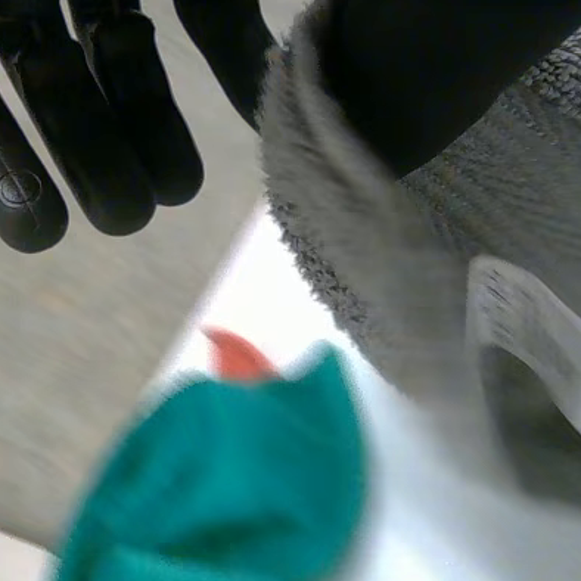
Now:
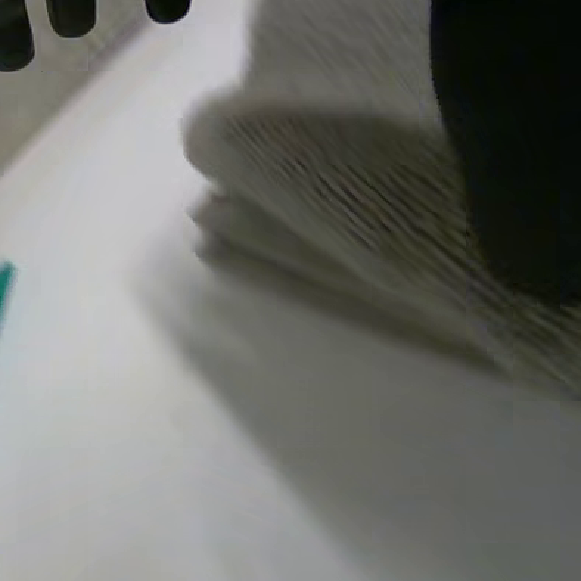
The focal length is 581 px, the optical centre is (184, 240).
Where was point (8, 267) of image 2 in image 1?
[330, 349]
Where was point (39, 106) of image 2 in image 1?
[246, 193]
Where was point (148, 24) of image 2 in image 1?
hidden
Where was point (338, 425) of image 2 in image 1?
out of view
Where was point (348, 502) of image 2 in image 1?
out of view
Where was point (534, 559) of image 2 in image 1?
out of view
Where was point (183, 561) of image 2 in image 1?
out of view
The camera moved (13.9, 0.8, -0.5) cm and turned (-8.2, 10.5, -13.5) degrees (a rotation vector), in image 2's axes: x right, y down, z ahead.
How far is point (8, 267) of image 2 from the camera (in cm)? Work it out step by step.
Same point in image 1: (330, 349)
Lens distortion: small
With the camera's turn undone = (330, 349) rotated by (8.2, -10.5, 13.5) degrees = (201, 281)
Disparity in x = 201 − 8 = 193 px
Pixels from centre = 201 − 184 = 17 px
Depth = (focal length × move right − pixels from centre × move ahead) / disparity = (581 × 13.9 − 17 × (-0.5)) / 193 = (8075.9 − (-8.5)) / 193 = 8084.4 / 193 = 41.9 cm
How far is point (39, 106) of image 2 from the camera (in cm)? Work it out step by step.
Same point in image 1: (246, 193)
Lens distortion: small
With the camera's turn undone = (246, 193) rotated by (8.2, -10.5, 13.5) degrees = (160, 112)
Disparity in x = 160 − 39 = 121 px
Pixels from centre = 160 − 184 = -24 px
Depth = (focal length × move right − pixels from centre × move ahead) / disparity = (581 × 13.9 − (-24) × (-0.5)) / 121 = (8075.9 − 12) / 121 = 8063.9 / 121 = 66.6 cm
